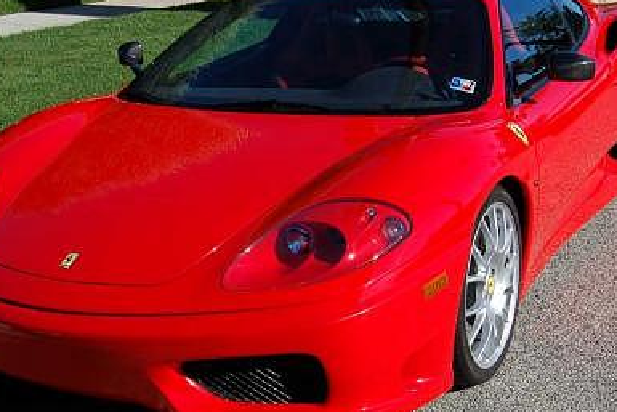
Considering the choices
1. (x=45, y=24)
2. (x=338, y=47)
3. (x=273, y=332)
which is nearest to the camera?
(x=273, y=332)

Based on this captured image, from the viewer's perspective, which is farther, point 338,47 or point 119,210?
point 338,47

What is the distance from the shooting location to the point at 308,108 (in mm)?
4015

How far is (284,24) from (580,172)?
4.55 feet

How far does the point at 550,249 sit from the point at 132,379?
1986mm

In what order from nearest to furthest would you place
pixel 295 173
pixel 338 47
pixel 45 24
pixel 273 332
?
pixel 273 332
pixel 295 173
pixel 338 47
pixel 45 24

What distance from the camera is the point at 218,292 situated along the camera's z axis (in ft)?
9.88

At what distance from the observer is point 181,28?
455 inches

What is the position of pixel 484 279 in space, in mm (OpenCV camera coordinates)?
(578, 242, 3631)

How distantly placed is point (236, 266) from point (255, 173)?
0.50m

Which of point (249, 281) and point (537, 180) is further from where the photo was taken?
point (537, 180)

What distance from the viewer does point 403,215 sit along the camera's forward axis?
10.6 feet

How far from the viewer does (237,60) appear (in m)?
4.46

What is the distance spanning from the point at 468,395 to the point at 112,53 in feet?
22.4

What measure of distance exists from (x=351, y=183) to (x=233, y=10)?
173 centimetres

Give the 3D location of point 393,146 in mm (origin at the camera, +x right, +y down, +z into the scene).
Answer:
(275, -192, 3590)

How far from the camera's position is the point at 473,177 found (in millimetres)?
3506

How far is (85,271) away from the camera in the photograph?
3.14 metres

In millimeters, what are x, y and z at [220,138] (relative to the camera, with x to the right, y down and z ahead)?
(-302, -231, 3800)

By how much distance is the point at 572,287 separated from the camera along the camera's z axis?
470 cm

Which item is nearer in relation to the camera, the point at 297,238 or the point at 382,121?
the point at 297,238

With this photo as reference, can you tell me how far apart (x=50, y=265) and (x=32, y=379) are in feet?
1.07

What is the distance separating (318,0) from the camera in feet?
15.0
